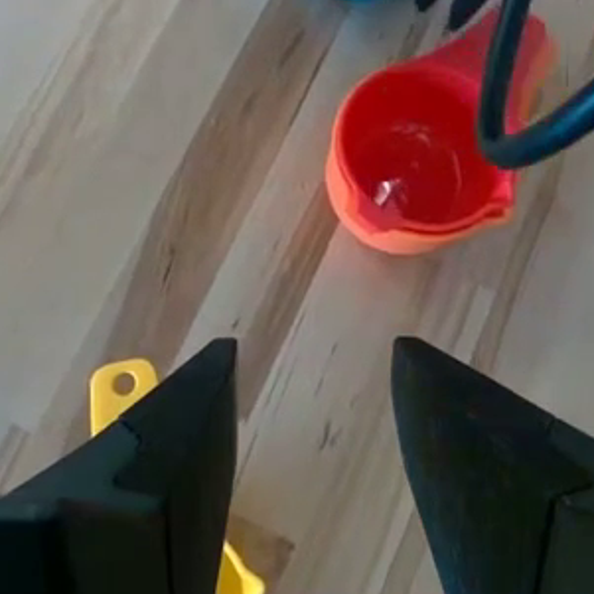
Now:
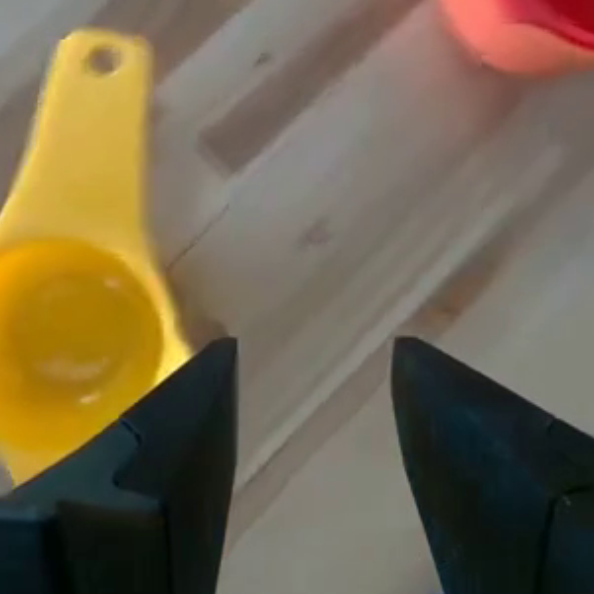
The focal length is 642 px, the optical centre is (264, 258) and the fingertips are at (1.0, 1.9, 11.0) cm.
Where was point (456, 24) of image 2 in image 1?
[363, 241]
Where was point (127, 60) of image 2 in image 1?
[138, 379]
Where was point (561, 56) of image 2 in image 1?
[432, 244]
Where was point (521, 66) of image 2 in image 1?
[421, 254]
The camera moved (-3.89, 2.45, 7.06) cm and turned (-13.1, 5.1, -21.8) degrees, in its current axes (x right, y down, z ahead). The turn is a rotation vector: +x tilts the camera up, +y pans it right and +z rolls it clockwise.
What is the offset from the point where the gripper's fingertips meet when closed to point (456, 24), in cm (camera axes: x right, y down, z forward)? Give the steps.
In image 1: (363, 241)
Lens distortion: small
With the camera's turn undone = (363, 241) rotated by (13.1, -5.1, 21.8) degrees = (335, 124)
Shift in x = 335 - 456 = -121 px
Pixels from centre = 335 - 264 = 71 px
Depth = (focal length * move right - pixels from centre * move ahead) / shift = (642 * (-3.89) - 71 * 7.06) / (-121) = (-2497.38 - 501.26) / (-121) = -2998.64 / (-121) = 24.8 cm
Right of the camera = (x - centre x) * depth / focal length = (456 - 264) * 24.8 / 642 = 7.4 cm
Down from the camera = (y - centre y) * depth / focal length = (24 - 258) * 24.8 / 642 = -9.0 cm
From the fingertips = (right, down, depth) - fingertips = (7.4, -9.0, 24.8) - (1.0, 1.9, 11.0) = (6.4, -10.9, 13.8) cm
Between the fingers? no
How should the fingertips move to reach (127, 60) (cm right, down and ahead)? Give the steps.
In image 1: (138, 379)
Lens distortion: small
With the camera's turn undone = (138, 379) rotated by (13.1, -5.1, 21.8) degrees = (71, 168)
Shift in y = 168 - 60 = 108 px
Pixels from centre = 168 - 258 = -90 px
Depth = (focal length * move down - pixels from centre * move ahead) / shift = (642 * 2.45 - (-90) * 7.06) / 108 = (1572.9 - (-635.4)) / 108 = 2208.3 / 108 = 20.4 cm
Right of the camera = (x - centre x) * depth / focal length = (127 - 264) * 20.4 / 642 = -4.4 cm
Down from the camera = (y - centre y) * depth / focal length = (60 - 258) * 20.4 / 642 = -6.3 cm
From the fingertips = (right, down, depth) - fingertips = (-4.4, -6.3, 20.4) - (1.0, 1.9, 11.0) = (-5.4, -8.2, 9.4) cm
Between the fingers? no
